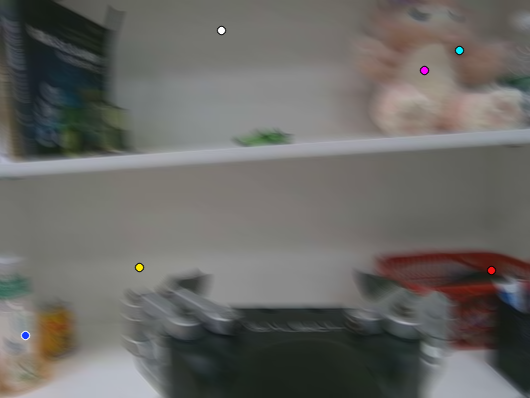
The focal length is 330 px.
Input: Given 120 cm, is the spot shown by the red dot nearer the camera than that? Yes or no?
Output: yes
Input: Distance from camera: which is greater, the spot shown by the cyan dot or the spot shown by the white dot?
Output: That's the spot shown by the white dot.
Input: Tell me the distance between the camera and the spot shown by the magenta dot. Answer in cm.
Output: That's 51 cm.
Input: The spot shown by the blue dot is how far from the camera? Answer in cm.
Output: The spot shown by the blue dot sits about 49 cm away.
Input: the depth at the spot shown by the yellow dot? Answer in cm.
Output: That's 70 cm.
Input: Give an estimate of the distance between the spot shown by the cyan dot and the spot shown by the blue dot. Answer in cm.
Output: Looks like 83 cm.
